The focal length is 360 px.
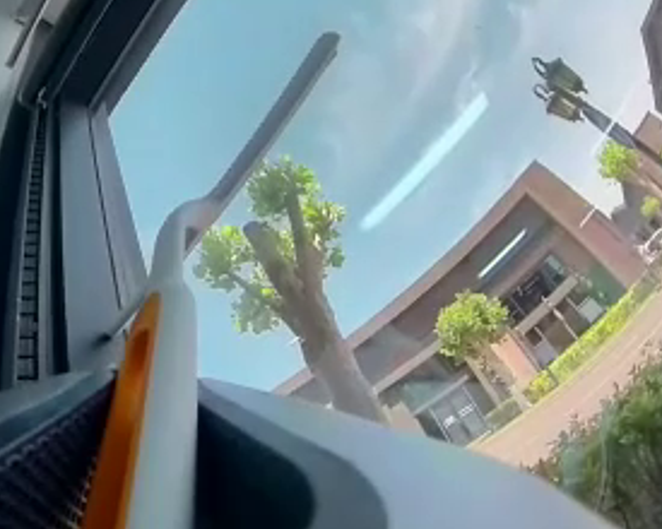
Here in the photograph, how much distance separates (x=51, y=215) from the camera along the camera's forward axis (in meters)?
0.257

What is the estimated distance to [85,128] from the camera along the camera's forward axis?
1.288ft

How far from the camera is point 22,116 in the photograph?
1.154 ft

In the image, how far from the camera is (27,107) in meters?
0.363

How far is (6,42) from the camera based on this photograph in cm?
50.7

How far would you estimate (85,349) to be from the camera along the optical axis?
20.3 cm

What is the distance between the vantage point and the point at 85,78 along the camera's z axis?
15.30 inches
